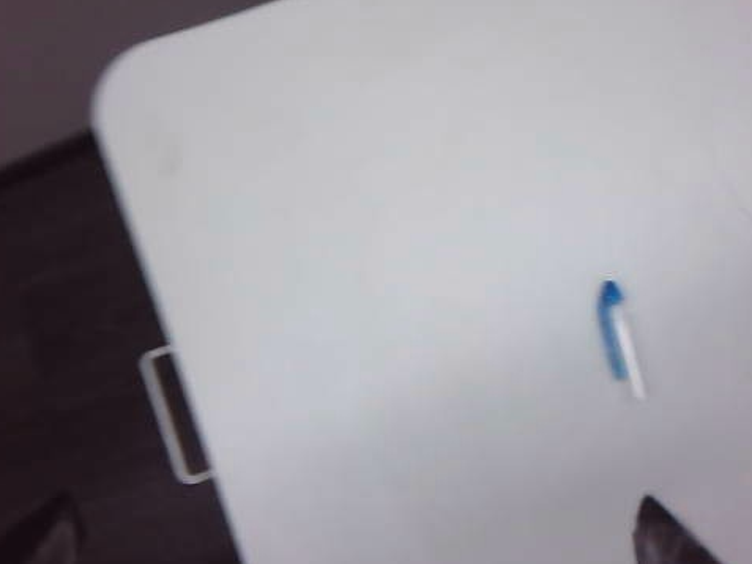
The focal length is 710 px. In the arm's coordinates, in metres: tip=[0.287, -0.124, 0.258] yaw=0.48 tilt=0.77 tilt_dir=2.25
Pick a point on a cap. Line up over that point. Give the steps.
Cap: at (618, 337)
Spot straight below the gripper: (511, 445)
Offset right in the picture ≈ 0.058 m
Offset up in the picture ≈ 0.058 m
Picture right, in the arm's axes = (cos(yaw), sin(yaw)) = (cos(0.48), sin(0.48)) = (0.887, 0.462)
Picture up, in the arm's axes = (-sin(yaw), cos(yaw)) = (-0.462, 0.887)
Move = offset right · picture right + offset up · picture up = 0.058 · (0.887, 0.462) + 0.058 · (-0.462, 0.887) = (0.025, 0.078) m
Target = tip + move = (0.287, -0.124) + (0.025, 0.078) = (0.312, -0.046) m
Length of the move = √(0.025² + 0.078²) = 0.082 m
Lined up before moving (within 0.02 m)? 0.082 ≥ 0.02, so no
